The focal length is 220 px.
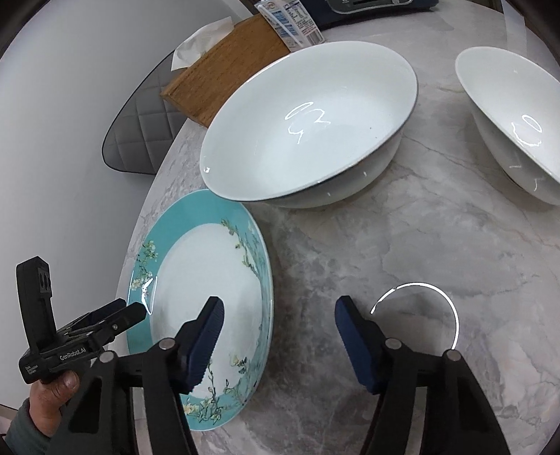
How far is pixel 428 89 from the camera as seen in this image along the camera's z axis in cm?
14.8

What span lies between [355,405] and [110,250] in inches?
34.16

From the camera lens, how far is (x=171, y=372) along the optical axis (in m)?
0.06

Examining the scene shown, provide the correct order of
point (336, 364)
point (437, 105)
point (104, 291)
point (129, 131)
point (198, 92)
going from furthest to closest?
point (104, 291), point (129, 131), point (198, 92), point (437, 105), point (336, 364)

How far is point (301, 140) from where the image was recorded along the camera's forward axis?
7.26 inches

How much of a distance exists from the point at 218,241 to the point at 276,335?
0.326 feet

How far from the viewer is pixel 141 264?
0.23m

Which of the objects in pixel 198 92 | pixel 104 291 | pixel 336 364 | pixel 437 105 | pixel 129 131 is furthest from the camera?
pixel 104 291

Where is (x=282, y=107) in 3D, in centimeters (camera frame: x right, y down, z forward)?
(0.3, -11.8, 19.7)

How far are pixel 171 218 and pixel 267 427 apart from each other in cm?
21.5

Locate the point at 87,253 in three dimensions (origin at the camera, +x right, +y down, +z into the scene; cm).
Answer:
(-67.9, 7.6, 56.3)

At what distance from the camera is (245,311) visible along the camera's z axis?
15.4cm

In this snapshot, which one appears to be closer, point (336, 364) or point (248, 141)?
point (336, 364)

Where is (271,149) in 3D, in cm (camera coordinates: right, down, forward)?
(-0.8, -7.3, 19.8)

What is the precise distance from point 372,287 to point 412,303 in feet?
0.09

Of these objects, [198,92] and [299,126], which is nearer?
[299,126]

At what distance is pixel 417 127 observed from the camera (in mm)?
142

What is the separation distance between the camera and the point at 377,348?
0.07 metres

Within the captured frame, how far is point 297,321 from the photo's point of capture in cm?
13.7

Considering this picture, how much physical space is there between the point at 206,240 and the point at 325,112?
6.40 inches

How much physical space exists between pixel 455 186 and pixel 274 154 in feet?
0.49

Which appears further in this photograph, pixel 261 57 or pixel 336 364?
pixel 261 57

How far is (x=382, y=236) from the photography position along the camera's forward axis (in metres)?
0.13
